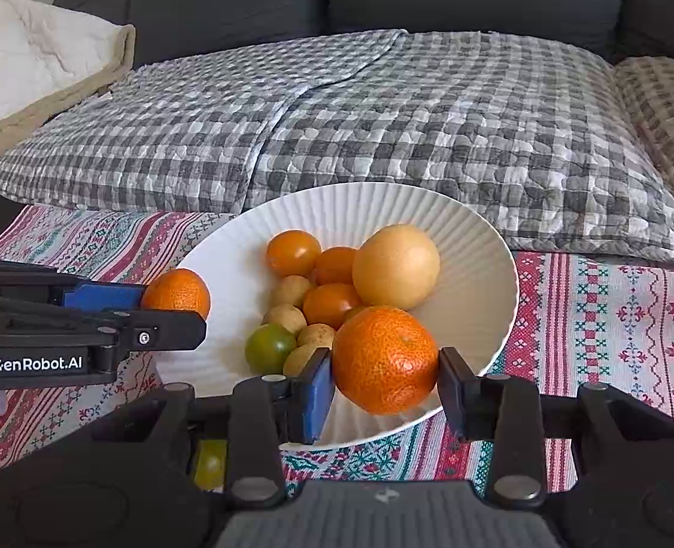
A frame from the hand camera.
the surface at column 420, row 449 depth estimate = 7.8 in
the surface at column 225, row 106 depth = 17.5 in
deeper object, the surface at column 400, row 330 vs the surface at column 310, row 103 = the surface at column 310, row 103
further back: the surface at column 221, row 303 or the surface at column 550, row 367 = the surface at column 221, row 303
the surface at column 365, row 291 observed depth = 9.5 in
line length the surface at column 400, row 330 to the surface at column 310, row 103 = 13.9 in
